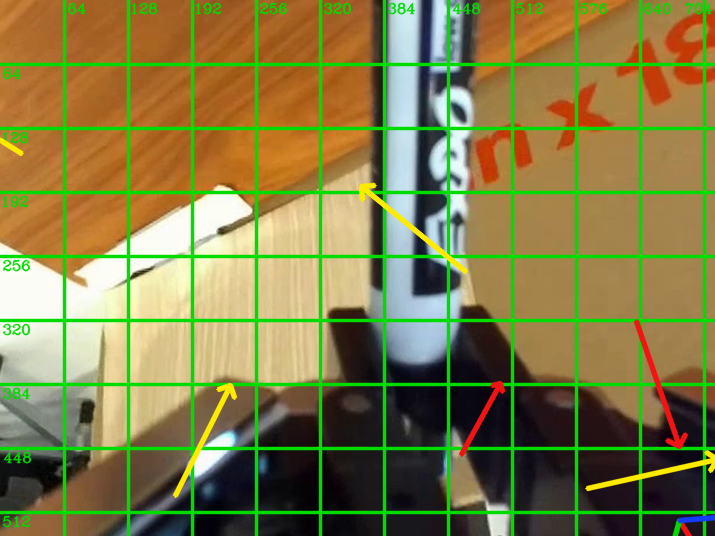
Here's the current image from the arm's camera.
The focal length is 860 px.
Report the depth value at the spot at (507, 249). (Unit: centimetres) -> The spot at (507, 249) sits about 35.0 centimetres away.
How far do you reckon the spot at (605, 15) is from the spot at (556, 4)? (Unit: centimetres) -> Straight line: 2.5 centimetres.
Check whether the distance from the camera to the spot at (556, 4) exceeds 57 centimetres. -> no
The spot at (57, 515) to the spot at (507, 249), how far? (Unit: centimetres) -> My estimate is 27.0 centimetres.
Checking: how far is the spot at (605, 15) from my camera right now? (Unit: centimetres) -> Looks like 35.7 centimetres.
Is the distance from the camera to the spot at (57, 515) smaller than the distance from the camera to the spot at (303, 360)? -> yes
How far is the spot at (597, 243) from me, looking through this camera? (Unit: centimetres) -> It's roughly 32.8 centimetres from the lens.
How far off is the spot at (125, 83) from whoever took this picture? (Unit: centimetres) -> 36.3 centimetres, roughly.
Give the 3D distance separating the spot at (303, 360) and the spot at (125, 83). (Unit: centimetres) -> It comes to 14.8 centimetres.
